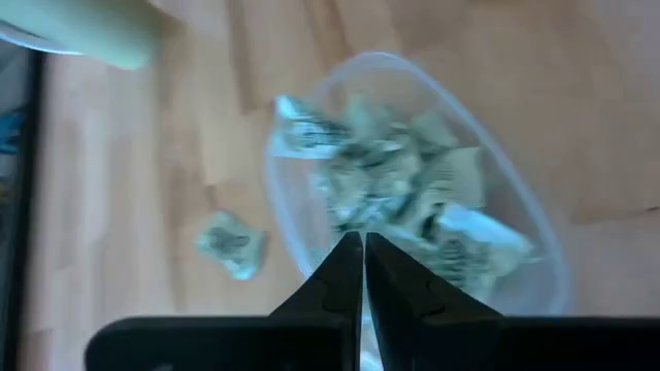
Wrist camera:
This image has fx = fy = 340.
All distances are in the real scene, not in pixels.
d(the spot at pixel (378, 93), the spot at pixel (293, 279)):
5 inches
d(the spot at pixel (570, 223), the spot at pixel (268, 64)):
9 inches
d(the spot at pixel (417, 52), the spot at pixel (295, 160)):
4 inches
the spot at pixel (130, 280) z-depth:
11 inches
far object the spot at pixel (268, 64) vs the spot at pixel (417, 52):
The spot at pixel (268, 64)
distance camera to the spot at pixel (293, 279):
8 inches
